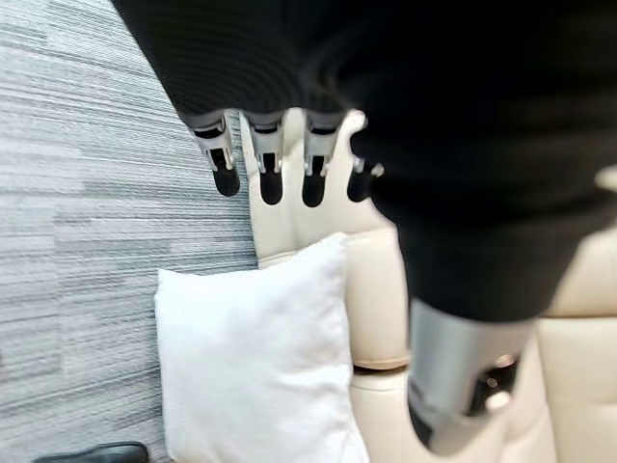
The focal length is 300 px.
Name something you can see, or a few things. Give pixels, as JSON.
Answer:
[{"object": "white cushion", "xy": [250, 367]}]

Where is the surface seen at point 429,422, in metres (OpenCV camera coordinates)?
(0.025, 0.037, 0.065)

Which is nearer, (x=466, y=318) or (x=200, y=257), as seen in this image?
(x=466, y=318)

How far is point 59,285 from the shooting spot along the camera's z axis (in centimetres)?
51.5

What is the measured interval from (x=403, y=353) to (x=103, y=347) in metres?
0.52

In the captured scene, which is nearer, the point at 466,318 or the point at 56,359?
the point at 466,318

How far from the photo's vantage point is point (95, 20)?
61.4 centimetres

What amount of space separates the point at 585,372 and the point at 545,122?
1004 mm

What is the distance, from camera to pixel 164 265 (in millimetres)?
625

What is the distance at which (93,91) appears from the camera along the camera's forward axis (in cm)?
59.5

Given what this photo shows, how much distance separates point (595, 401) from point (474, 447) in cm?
44.9

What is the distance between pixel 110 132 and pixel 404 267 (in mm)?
725

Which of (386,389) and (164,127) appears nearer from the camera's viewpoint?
(386,389)

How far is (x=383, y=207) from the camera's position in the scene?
6.1 cm

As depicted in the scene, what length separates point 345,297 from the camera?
46.8 cm

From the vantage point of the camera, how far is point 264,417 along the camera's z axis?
0.42 metres

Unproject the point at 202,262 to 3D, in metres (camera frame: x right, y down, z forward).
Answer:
(-0.248, 0.031, 0.675)

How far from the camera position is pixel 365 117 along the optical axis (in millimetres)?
57
